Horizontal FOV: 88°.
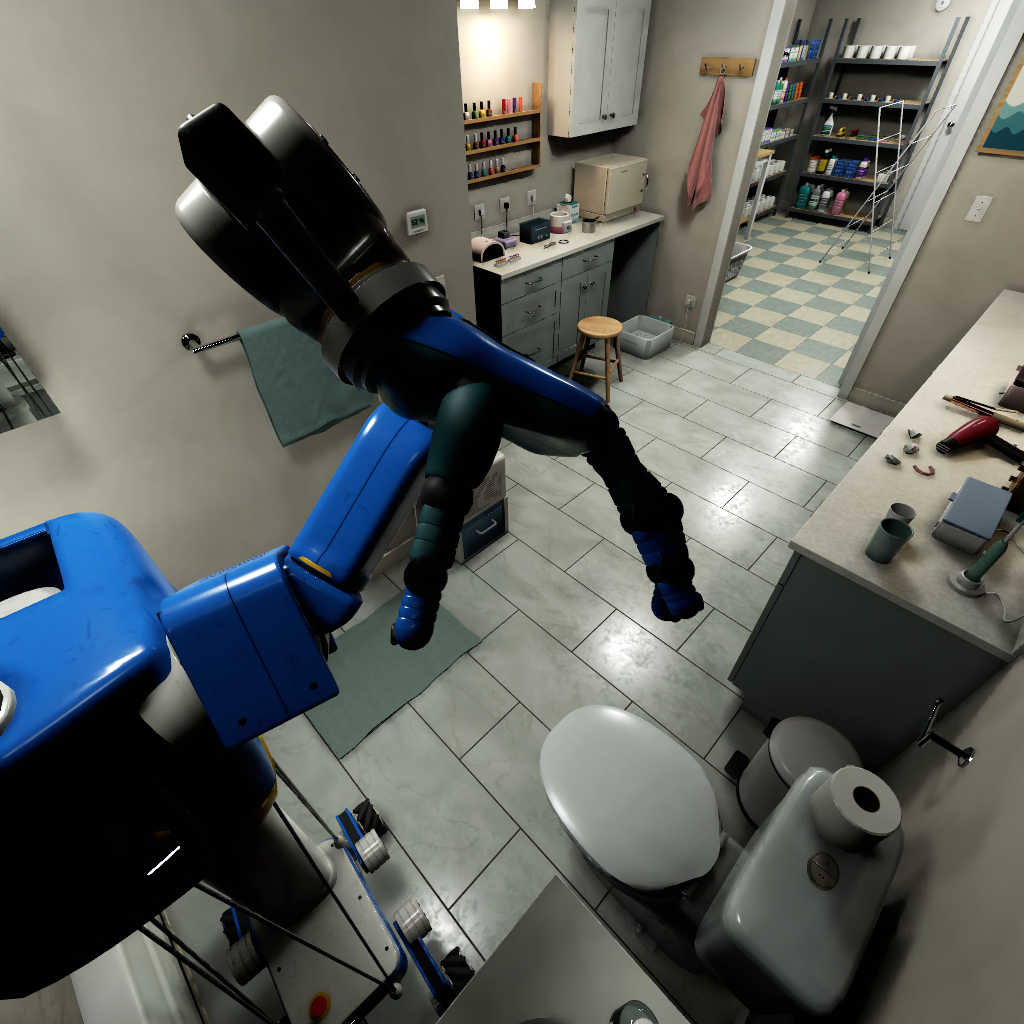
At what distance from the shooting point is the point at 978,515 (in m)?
1.40

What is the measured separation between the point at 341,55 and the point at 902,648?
2.14m

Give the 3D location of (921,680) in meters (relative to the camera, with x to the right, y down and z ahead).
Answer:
(1.081, 0.445, 1.385)

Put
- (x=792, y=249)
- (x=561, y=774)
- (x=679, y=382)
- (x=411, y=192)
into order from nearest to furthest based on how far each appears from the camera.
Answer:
(x=561, y=774) < (x=411, y=192) < (x=679, y=382) < (x=792, y=249)

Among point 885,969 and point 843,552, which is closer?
point 885,969

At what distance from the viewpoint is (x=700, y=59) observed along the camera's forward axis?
3184mm

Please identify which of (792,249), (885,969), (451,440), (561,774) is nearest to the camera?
(451,440)

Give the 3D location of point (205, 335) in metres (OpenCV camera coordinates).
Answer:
(-0.855, -0.493, 1.464)

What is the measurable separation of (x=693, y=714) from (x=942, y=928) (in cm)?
119.2

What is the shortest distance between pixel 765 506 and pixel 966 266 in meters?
1.67

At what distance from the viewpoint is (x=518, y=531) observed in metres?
2.68

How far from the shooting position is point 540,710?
1987mm

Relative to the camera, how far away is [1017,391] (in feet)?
6.10

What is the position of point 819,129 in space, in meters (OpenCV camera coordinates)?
(3.697, -4.599, 6.308)

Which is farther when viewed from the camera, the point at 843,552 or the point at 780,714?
the point at 780,714

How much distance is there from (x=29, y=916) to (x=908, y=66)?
8.51 m

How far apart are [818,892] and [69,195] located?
202.1cm

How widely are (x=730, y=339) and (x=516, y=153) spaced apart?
214.7 cm

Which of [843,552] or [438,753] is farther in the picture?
[438,753]

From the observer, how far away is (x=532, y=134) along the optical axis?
3270mm

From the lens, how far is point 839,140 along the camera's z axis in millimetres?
5933

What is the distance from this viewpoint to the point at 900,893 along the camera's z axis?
98.3 cm

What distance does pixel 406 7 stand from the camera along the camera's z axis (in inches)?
56.13
